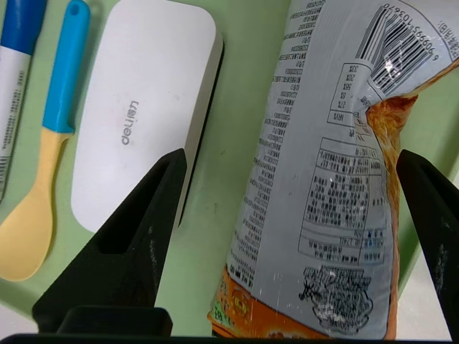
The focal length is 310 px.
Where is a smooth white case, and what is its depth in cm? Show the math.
Location: (158, 56)
Edges: (84, 104), (200, 133)
Size in pixels = √((200 − 84)² + (133 − 104)²) = 120 px
True size ≈ 6.2 cm
Distance = focal length × true size / size in pixels = 310 × 6.2 / 120 = 16.0 cm
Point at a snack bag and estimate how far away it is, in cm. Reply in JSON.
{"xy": [309, 285], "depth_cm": 11.4}
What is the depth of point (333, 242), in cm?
11.1
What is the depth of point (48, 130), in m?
0.19
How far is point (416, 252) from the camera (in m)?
0.16
